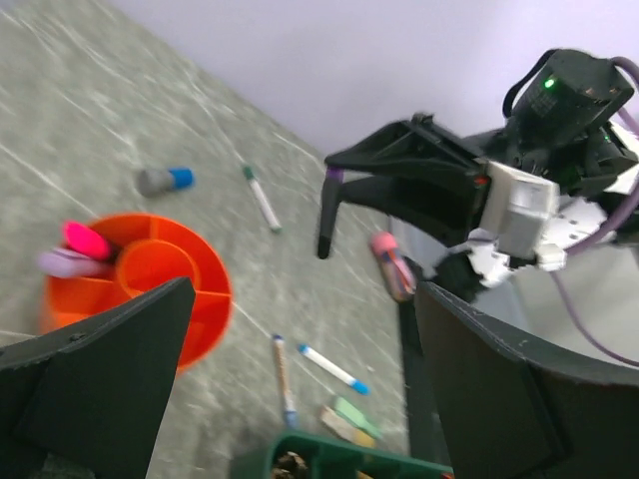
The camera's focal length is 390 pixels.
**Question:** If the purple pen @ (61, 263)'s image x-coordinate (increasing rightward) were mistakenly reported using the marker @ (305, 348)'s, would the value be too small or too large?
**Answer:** Too large.

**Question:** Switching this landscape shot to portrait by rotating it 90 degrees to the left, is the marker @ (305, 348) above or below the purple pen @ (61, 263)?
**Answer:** Above.

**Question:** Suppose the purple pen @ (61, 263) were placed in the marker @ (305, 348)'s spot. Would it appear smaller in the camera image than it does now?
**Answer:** Yes.

